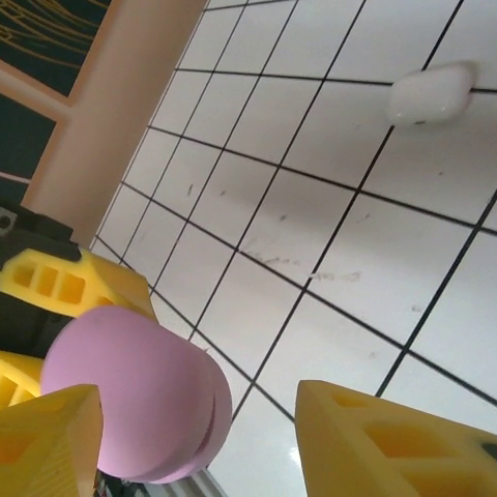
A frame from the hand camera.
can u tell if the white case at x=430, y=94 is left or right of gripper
right
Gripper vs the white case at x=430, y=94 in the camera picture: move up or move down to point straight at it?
up
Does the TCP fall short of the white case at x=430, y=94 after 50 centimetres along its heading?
no
